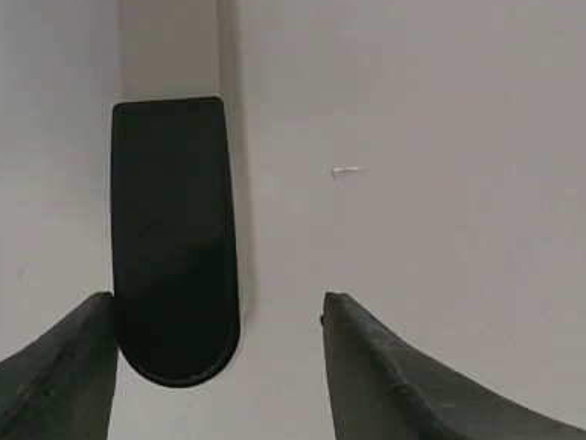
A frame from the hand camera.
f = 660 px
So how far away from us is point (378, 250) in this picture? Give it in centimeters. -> 20.7 centimeters
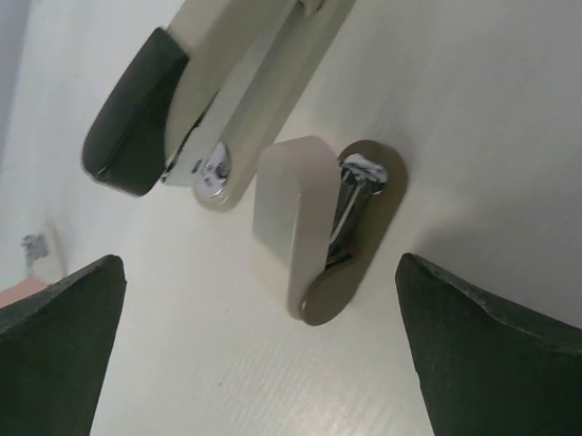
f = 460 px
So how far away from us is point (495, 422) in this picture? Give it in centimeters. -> 9.0 centimeters
